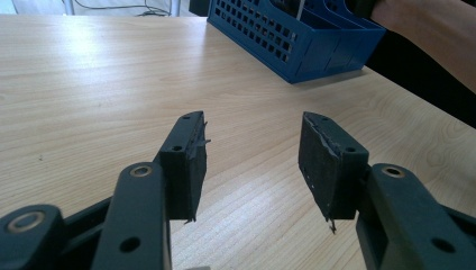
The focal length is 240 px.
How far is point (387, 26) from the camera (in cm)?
31.7
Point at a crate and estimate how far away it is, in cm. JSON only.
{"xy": [316, 47], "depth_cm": 37.4}
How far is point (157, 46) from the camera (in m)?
0.378
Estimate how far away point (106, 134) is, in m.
0.227
